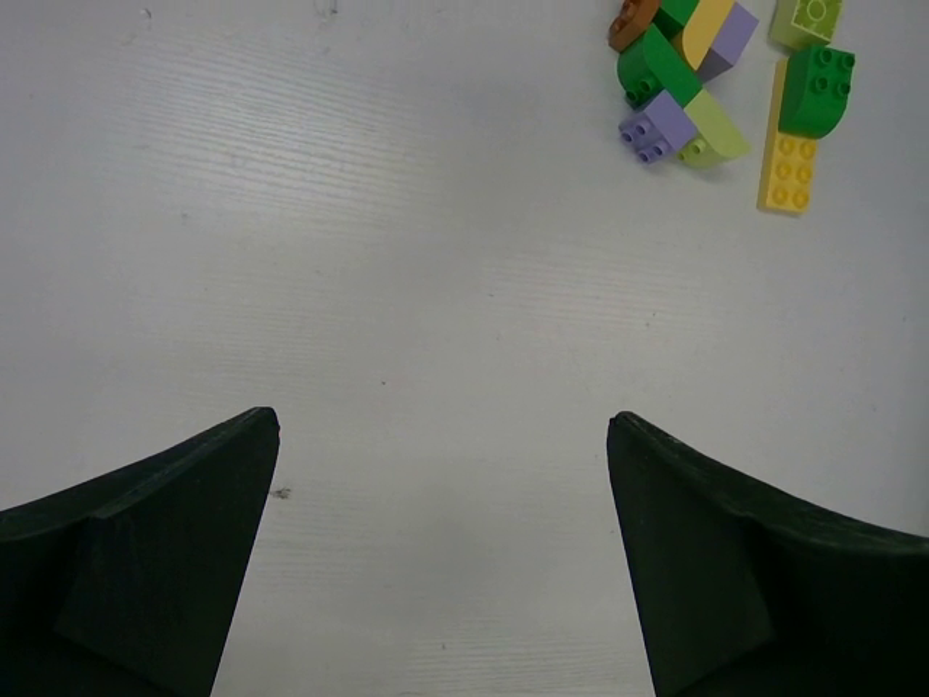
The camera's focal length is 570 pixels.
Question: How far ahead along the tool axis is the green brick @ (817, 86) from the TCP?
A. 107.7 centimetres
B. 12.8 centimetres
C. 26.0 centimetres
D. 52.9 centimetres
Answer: C. 26.0 centimetres

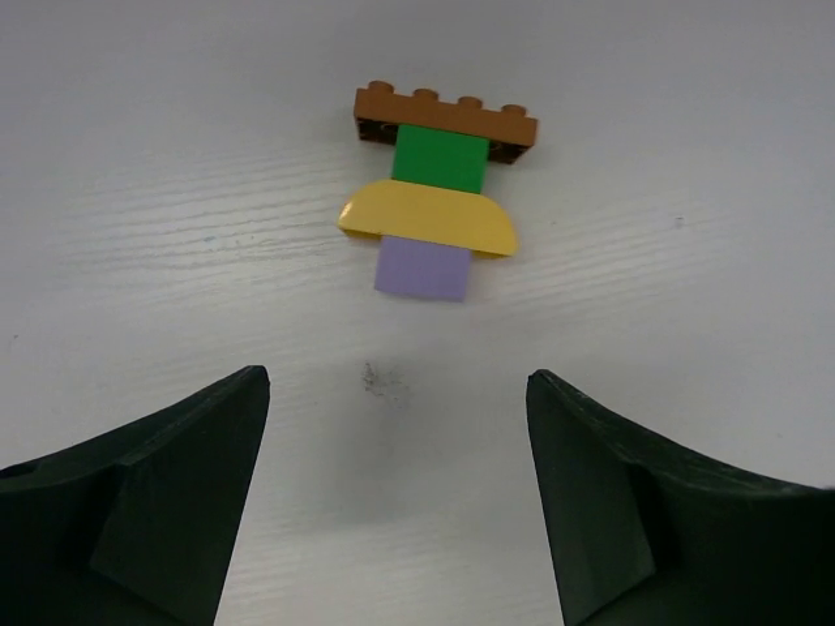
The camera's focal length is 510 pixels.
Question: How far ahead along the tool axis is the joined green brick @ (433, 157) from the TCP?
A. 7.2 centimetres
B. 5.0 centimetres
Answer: A. 7.2 centimetres

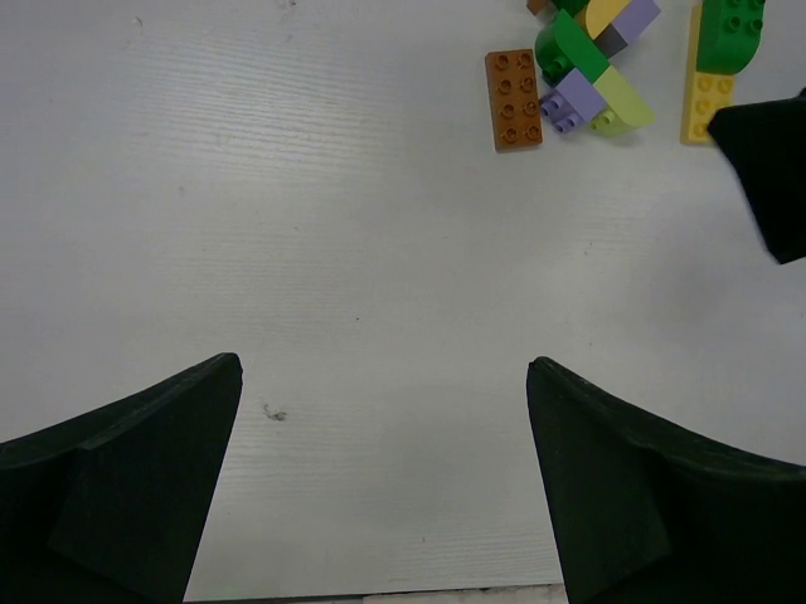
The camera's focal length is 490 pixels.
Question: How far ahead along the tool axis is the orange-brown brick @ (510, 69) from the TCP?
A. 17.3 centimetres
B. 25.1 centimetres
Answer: B. 25.1 centimetres

